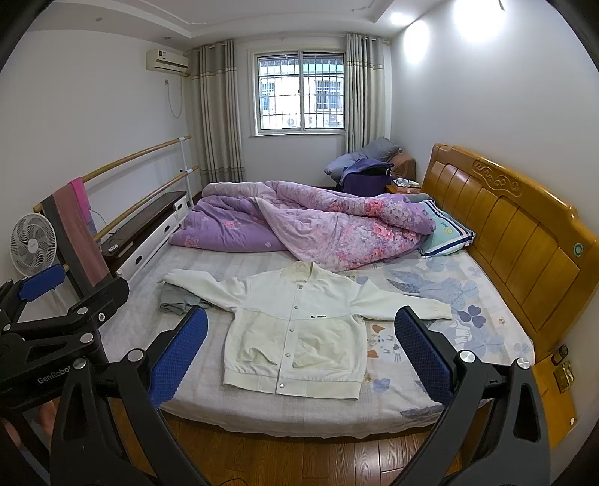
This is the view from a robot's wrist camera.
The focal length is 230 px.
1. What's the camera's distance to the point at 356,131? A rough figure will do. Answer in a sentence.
The point at 356,131 has a depth from the camera of 3.1 metres.
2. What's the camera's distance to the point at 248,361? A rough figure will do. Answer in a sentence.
The point at 248,361 has a depth from the camera of 0.7 metres.
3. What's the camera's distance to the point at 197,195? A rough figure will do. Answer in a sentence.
The point at 197,195 has a depth from the camera of 3.5 metres.
